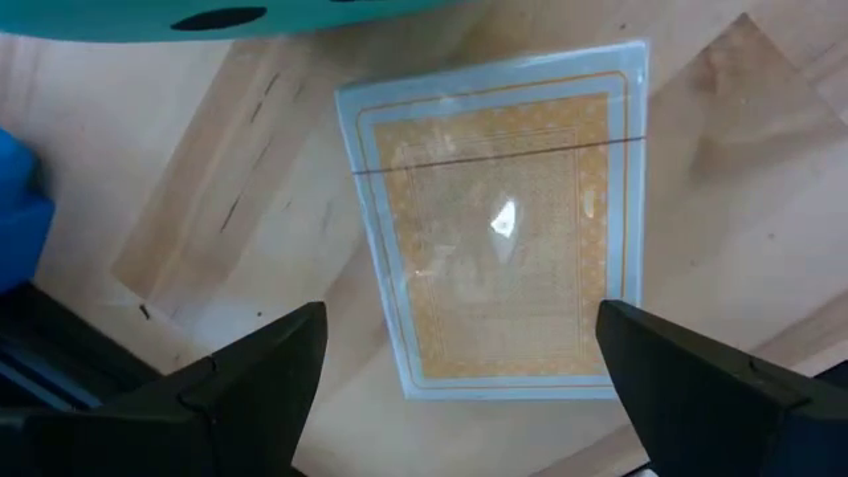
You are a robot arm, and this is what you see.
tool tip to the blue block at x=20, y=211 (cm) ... 15
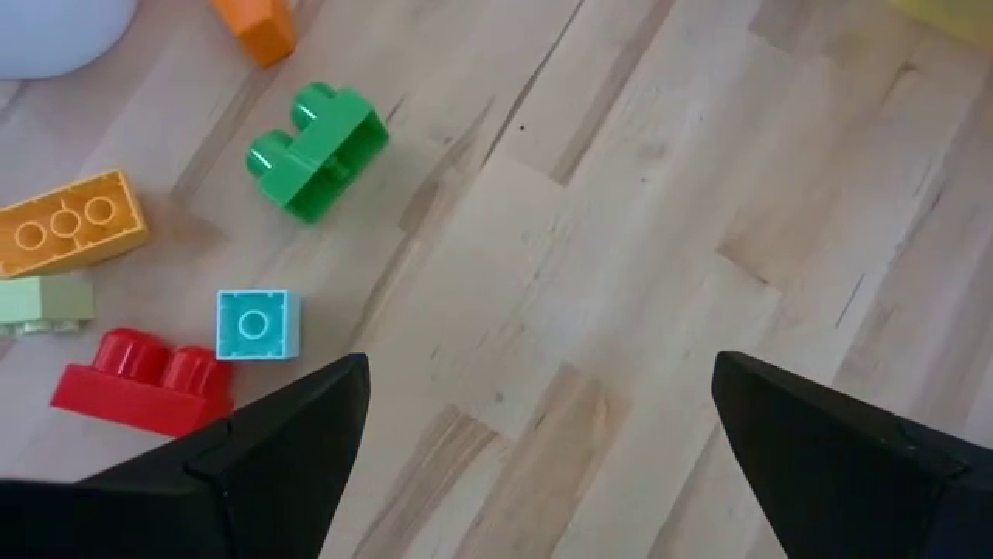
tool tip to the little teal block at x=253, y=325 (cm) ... 18
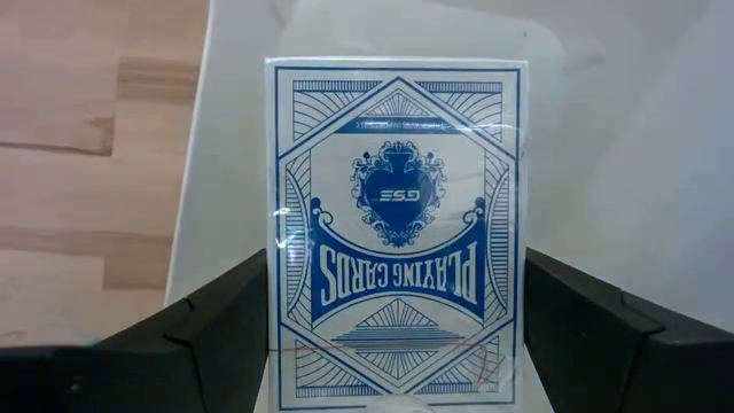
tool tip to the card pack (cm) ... 2
